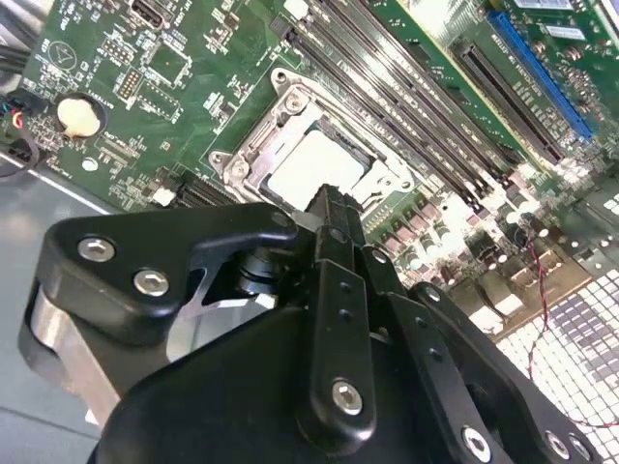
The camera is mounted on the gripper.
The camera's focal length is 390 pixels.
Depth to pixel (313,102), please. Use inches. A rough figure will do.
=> Pixel (313,102) sits about 8 in away.
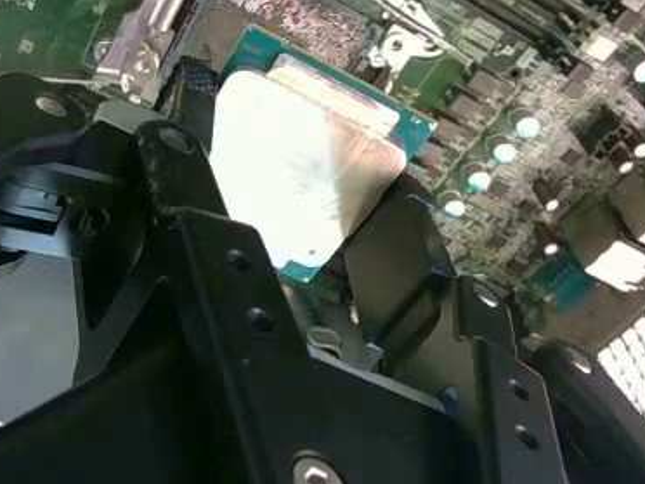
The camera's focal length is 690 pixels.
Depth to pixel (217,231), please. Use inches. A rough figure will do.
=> Pixel (217,231) sits about 3 in away.
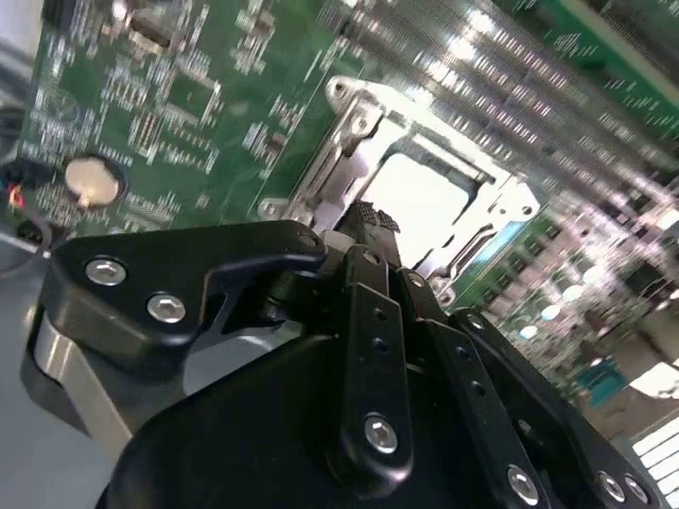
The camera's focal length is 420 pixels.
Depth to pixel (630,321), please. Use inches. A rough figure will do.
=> Pixel (630,321) sits about 8 in away.
